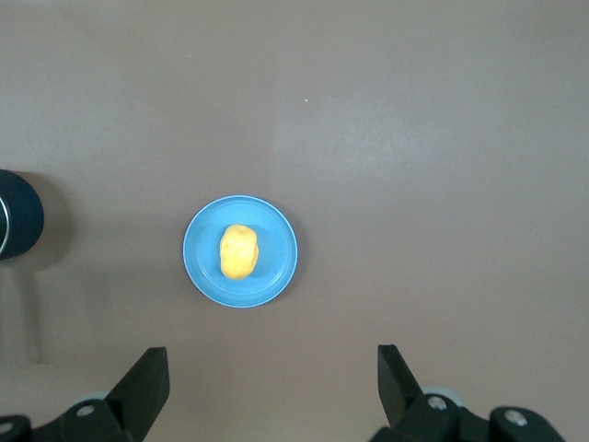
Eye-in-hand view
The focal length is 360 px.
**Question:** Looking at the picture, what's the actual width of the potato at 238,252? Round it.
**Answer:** 6cm.

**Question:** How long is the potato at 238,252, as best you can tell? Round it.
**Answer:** 9cm.

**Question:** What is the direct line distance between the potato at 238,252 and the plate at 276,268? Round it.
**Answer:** 9cm.

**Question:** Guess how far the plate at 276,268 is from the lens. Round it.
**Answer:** 64cm.

